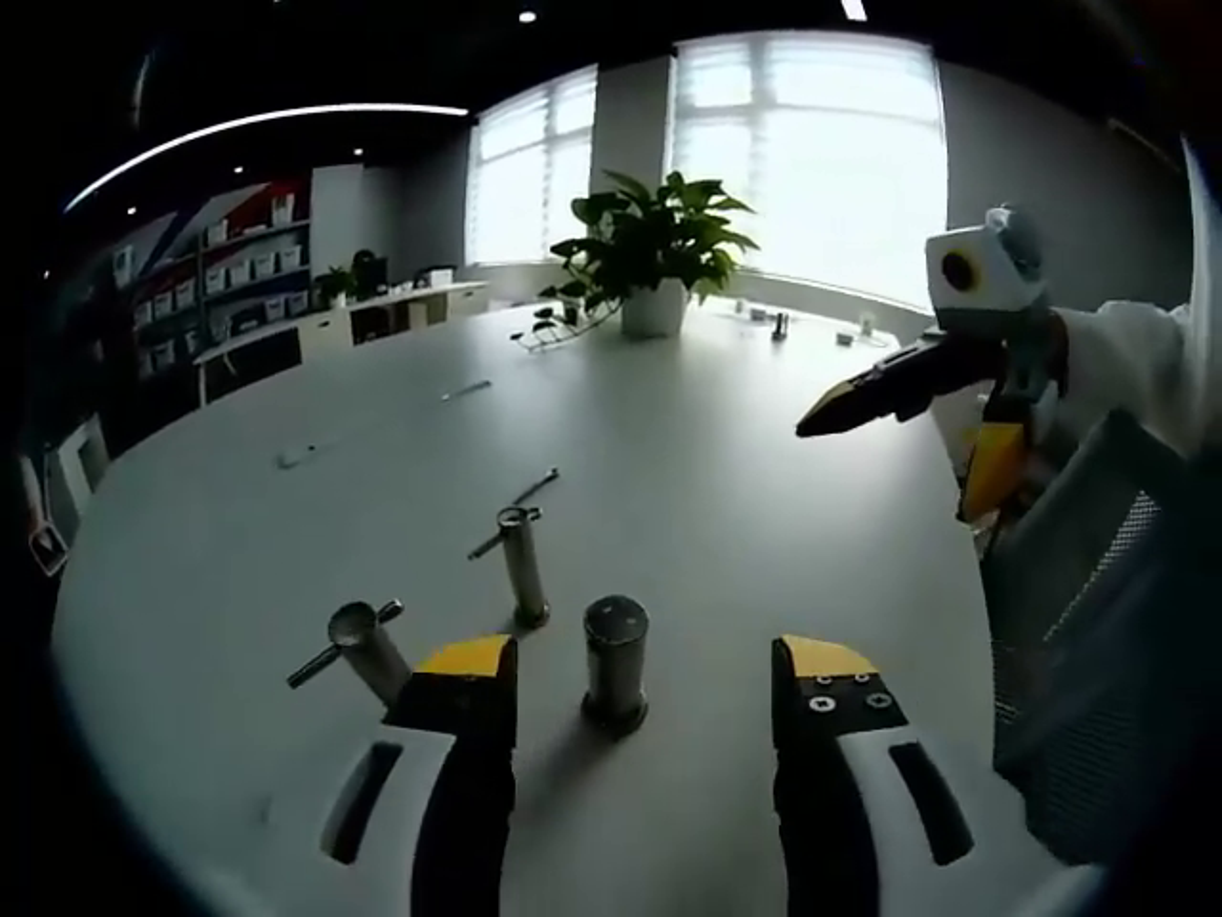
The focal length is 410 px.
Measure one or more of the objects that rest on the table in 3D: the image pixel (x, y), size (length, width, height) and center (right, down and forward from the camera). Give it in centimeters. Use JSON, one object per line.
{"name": "metal cylinder", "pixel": [615, 627], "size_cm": [2.0, 1.9, 6.5], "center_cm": [0.0, 7.9, 12.7]}
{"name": "metal cylinder", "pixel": [531, 610], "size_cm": [1.5, 1.0, 6.5], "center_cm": [-3.9, 5.3, 17.5]}

